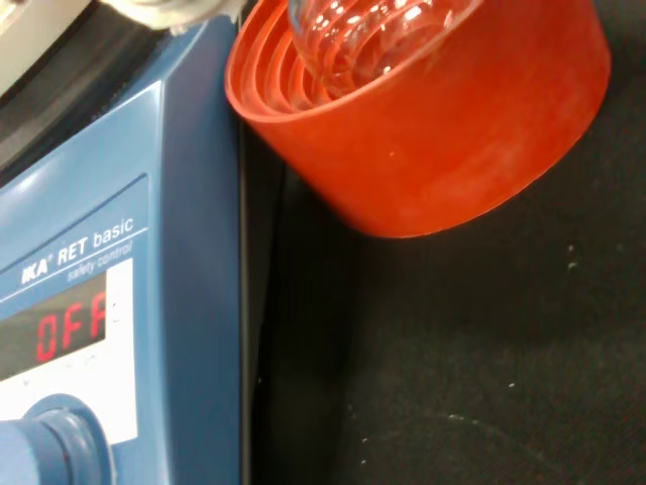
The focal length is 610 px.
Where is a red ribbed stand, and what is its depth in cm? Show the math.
Pixel: (444, 130)
Edges: (244, 119), (593, 119)
Size in the image = 593 - 244 = 349 px
Actual size ≈ 8.6 cm
Distance = focal length * actual size / size in the image = 610 * 8.6 / 349 = 15.0 cm
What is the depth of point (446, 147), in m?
0.141
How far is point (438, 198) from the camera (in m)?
0.152
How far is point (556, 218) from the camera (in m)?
0.143
